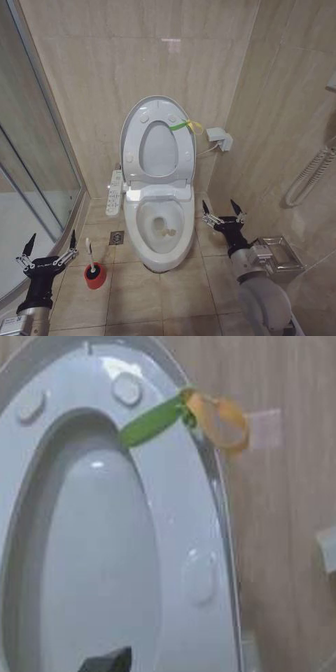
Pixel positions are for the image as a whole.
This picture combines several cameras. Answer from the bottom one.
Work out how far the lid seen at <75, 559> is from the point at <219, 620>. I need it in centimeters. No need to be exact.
approx. 24 centimeters
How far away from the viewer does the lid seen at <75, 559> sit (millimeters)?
approx. 612 millimeters
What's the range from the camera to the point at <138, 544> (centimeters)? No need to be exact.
approx. 59 centimeters
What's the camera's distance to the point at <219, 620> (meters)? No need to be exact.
approx. 0.45 meters
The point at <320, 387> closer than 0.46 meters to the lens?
no
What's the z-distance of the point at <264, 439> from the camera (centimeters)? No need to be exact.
approx. 81 centimeters
